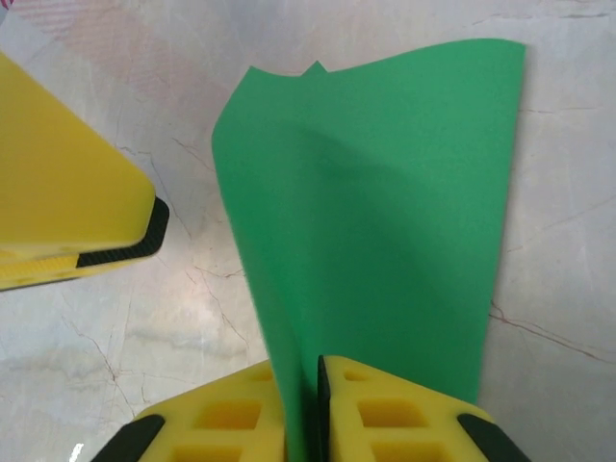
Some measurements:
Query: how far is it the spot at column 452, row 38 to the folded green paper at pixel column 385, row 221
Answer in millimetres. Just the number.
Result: 61
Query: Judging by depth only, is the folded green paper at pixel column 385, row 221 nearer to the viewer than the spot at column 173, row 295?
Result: Yes.
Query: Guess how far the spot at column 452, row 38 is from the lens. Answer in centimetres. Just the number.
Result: 11.4
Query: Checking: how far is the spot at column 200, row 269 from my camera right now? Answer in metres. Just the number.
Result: 0.146
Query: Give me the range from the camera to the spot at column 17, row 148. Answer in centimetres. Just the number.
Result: 6.0
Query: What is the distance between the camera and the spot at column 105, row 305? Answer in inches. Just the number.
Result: 6.8
